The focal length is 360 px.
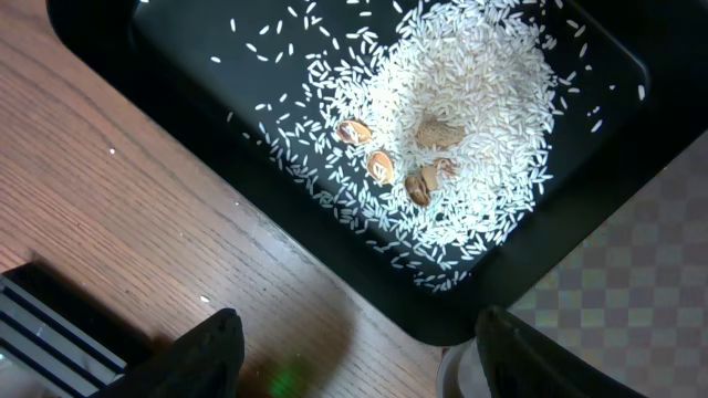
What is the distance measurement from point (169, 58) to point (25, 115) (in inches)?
4.44

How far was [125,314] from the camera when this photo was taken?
254mm

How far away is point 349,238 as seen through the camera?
0.704ft

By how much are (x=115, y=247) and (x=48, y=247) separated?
0.176 ft

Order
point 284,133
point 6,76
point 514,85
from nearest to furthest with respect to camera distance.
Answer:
point 514,85 < point 284,133 < point 6,76

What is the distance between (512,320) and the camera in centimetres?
7.8

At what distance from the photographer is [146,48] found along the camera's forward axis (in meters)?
0.21

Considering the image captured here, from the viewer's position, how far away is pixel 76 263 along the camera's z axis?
0.25 meters

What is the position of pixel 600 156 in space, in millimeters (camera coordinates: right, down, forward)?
(128, -23, 187)

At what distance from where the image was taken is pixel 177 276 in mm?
243

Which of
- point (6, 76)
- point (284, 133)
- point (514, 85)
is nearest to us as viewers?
point (514, 85)

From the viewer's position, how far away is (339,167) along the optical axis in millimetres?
209

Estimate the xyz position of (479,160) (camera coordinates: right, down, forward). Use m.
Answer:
(0.066, -0.021, 0.194)

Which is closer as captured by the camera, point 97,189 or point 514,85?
point 514,85

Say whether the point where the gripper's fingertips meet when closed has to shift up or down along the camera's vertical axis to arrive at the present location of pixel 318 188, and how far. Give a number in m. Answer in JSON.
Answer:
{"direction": "up", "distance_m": 0.040}

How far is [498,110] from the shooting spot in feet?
0.61

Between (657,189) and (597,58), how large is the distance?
0.253 ft

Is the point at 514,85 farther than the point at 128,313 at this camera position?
No

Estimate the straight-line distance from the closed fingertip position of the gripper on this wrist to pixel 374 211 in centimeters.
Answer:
12.0

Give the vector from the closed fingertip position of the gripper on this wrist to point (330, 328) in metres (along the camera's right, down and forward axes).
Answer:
(-0.017, 0.052, 0.142)

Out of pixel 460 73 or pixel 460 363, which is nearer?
pixel 460 73

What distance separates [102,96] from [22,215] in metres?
0.11

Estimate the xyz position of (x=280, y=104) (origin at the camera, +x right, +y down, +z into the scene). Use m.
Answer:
(-0.044, -0.055, 0.206)

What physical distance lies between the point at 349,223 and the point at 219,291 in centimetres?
10.3

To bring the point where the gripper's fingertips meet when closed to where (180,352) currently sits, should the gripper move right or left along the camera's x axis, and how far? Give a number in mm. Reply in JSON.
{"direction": "left", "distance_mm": 34}

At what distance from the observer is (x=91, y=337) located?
239 mm

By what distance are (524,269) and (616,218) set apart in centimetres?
6.3
